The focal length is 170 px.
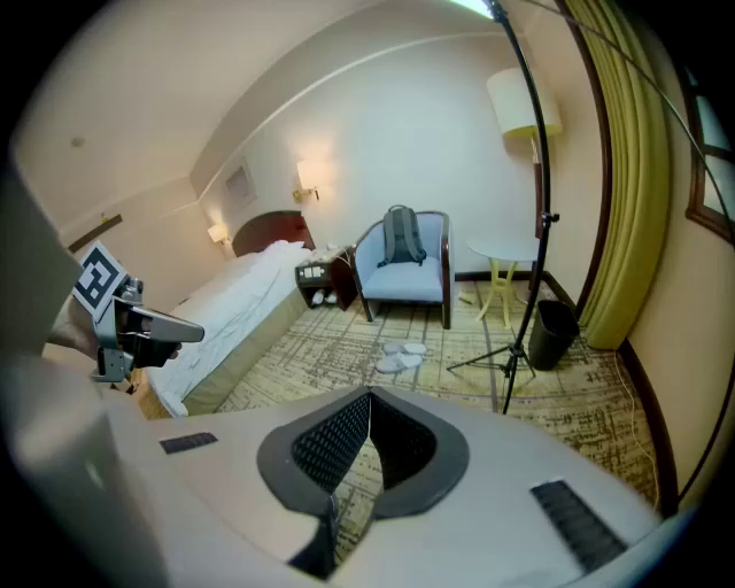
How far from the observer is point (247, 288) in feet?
4.450

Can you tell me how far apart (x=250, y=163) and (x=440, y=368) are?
2992 millimetres

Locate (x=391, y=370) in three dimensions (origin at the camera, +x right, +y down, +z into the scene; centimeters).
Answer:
(14.4, 44.8, 103.1)

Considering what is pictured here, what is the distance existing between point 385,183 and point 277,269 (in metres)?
1.317

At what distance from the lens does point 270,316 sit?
1.548 m

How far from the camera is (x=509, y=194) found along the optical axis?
3.426 ft

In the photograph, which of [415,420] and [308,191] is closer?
[415,420]

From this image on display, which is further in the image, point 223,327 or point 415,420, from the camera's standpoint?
point 223,327

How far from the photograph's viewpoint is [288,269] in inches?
68.50

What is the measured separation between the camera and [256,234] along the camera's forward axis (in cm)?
232.7

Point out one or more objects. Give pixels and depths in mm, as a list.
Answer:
- slippers [400, 356]: 1072 mm

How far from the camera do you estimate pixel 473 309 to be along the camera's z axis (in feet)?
4.188

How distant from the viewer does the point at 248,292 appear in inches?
53.33

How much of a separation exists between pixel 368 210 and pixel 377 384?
4.927 feet

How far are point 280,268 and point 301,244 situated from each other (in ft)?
1.831

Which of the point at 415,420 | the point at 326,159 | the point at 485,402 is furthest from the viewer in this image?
the point at 326,159

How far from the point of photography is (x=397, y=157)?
1.212 m

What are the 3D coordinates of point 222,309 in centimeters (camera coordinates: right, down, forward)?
(-116.1, 8.8, 114.7)
